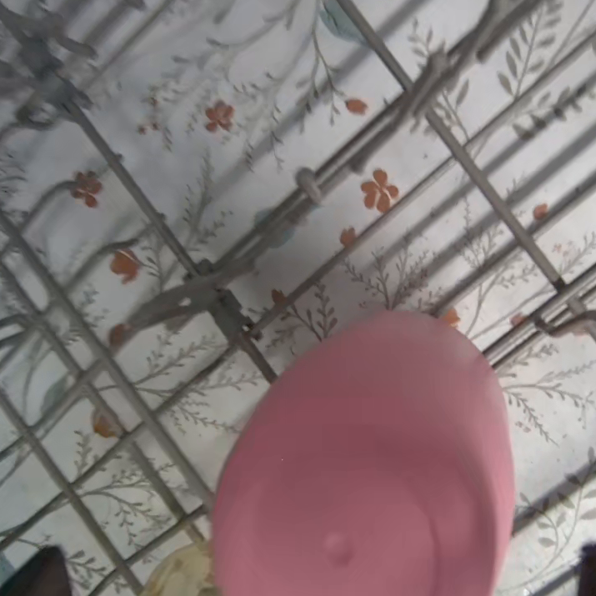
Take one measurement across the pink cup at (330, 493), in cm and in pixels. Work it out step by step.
Actual size: about 5.8 cm
Edges: (229, 459), (503, 551)
Apparent size = sqrt((503 - 229)^2 + (551 - 459)^2) = 289 px
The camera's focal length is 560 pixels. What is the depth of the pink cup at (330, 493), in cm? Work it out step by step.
Depth = focal length * actual size / apparent size = 560 * 5.8 / 289 = 11.2 cm
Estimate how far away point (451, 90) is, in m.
0.241
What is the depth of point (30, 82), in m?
0.273
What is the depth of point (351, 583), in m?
0.112
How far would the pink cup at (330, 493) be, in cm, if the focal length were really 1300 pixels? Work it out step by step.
Depth = focal length * actual size / apparent size = 1300 * 5.8 / 289 = 26.1 cm
